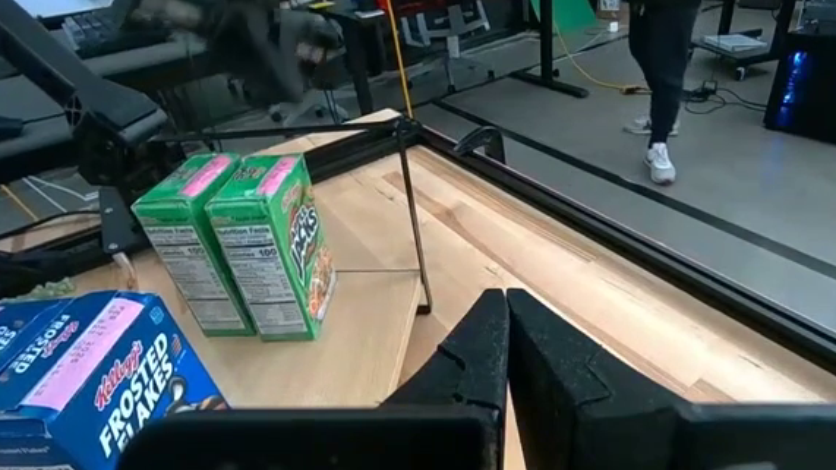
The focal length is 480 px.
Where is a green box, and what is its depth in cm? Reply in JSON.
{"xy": [170, 205], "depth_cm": 30.6}
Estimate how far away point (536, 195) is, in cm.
56.1
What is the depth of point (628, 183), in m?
2.169
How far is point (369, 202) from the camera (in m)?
0.613
